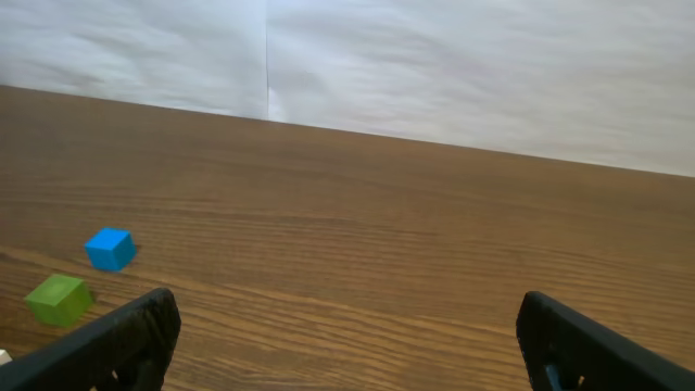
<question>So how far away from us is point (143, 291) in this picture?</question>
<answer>Measured from the camera, point (143, 291) is 30.4 cm away.</answer>
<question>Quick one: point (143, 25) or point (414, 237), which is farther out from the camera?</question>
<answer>For point (414, 237) versus point (143, 25), the deeper object is point (143, 25).</answer>
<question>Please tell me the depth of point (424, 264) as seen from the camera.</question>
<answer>The camera depth at point (424, 264) is 36.4 cm.</answer>
